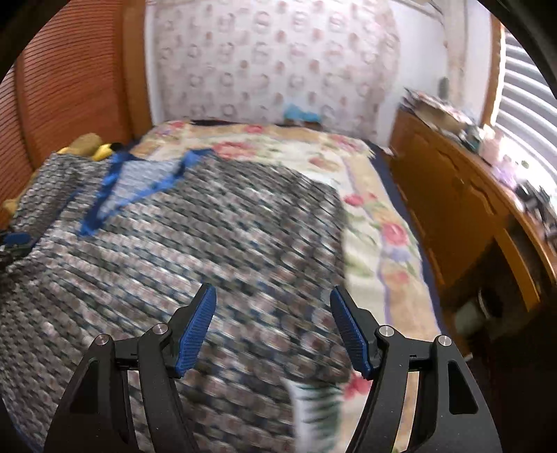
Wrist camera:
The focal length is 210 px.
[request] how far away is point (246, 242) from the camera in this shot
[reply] About 199mm
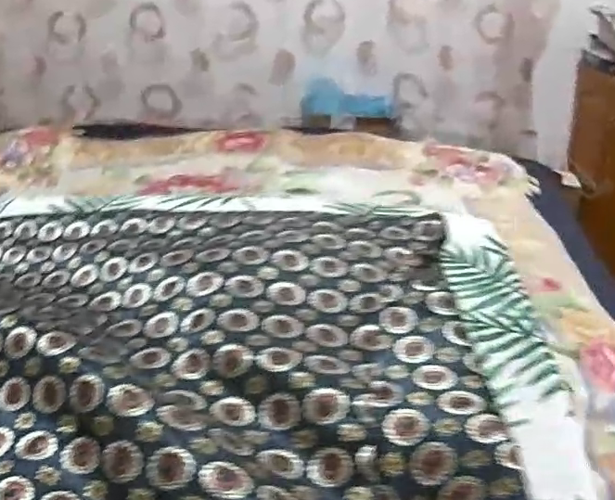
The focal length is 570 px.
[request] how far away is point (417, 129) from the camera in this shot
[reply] About 2039mm
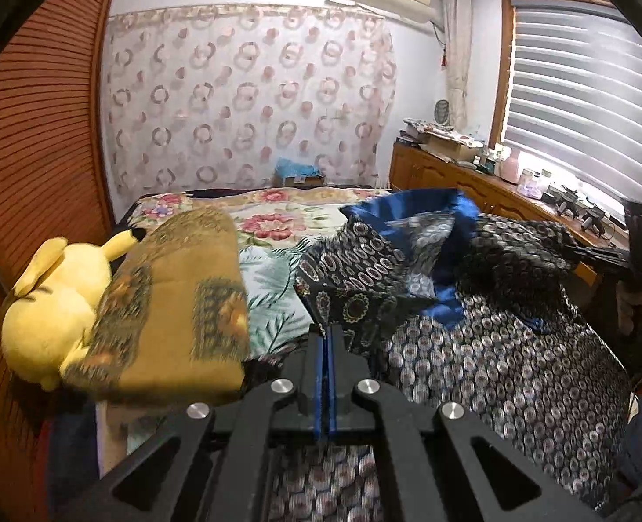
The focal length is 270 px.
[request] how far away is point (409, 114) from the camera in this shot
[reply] About 2027mm
